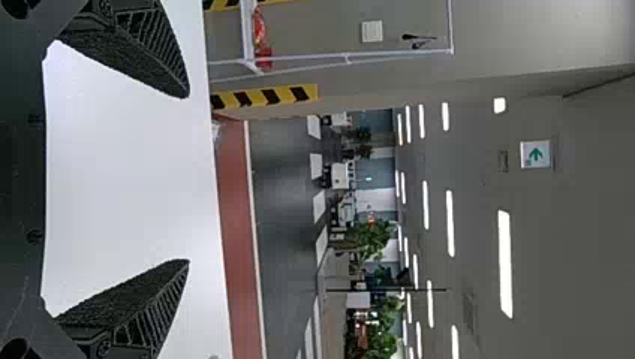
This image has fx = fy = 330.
the point at 451,44 depth from viewpoint ... 173 centimeters
the point at 256,205 depth from viewpoint ... 331 centimeters
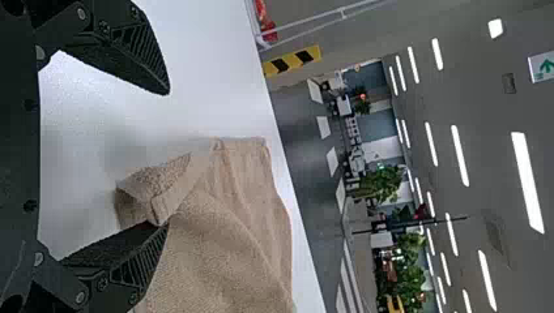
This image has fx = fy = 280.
the point at 282,191 depth from viewpoint ... 52 centimeters
the point at 177,213 depth from viewpoint ... 21 centimeters
